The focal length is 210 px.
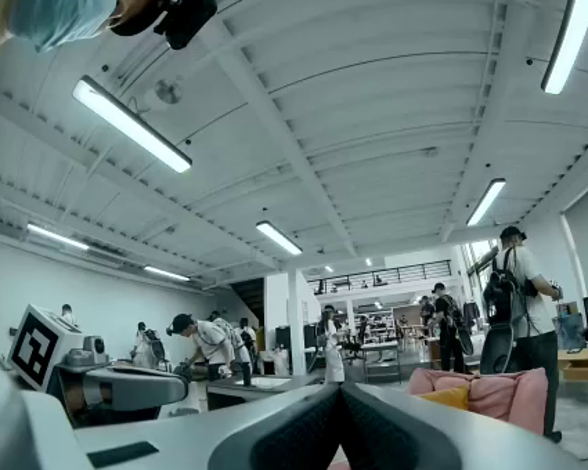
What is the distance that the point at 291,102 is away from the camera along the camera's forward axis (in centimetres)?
176.2

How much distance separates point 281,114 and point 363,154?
0.95 metres

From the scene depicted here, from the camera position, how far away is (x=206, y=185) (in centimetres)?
273.2

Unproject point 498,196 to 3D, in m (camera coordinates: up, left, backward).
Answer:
(0.822, -3.244, -2.449)

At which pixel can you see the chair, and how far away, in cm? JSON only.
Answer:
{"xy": [504, 397], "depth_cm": 36.2}

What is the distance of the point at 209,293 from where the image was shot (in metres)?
5.89

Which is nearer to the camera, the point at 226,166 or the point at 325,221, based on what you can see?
the point at 226,166

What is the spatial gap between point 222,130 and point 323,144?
1000 millimetres

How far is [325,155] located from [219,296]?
197.21 inches

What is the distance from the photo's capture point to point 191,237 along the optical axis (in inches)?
153.13

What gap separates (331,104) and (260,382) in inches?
93.29

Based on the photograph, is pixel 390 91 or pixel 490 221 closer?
pixel 390 91

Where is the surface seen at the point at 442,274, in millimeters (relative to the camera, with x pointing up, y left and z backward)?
(-960, -4069, -4763)

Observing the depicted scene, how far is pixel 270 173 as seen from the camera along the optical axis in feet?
8.36

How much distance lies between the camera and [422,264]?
504.3cm

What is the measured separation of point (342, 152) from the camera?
2224 millimetres

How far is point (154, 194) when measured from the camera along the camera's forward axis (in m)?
2.72

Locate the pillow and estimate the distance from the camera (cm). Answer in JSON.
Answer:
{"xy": [447, 397], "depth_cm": 49.9}

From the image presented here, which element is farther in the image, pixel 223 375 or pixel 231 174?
pixel 231 174
